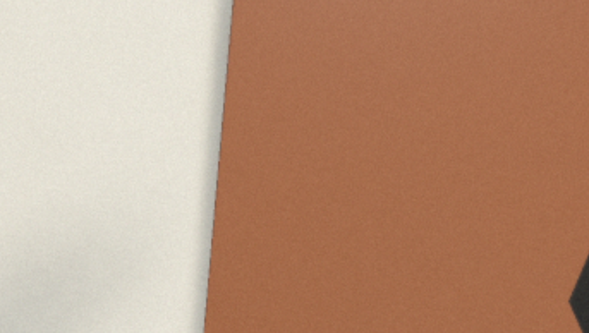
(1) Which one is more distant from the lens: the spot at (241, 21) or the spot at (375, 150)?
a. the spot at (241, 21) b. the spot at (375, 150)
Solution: b
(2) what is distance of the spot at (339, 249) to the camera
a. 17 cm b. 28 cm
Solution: a
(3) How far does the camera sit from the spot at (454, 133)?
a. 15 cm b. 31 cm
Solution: a
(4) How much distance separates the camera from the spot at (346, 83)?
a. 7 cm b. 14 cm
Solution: b
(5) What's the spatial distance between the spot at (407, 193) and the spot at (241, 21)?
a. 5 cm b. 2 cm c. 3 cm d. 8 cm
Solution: a
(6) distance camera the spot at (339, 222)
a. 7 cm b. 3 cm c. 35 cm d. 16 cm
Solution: d
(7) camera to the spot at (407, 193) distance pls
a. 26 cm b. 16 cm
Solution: b
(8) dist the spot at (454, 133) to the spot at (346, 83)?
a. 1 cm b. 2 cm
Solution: b
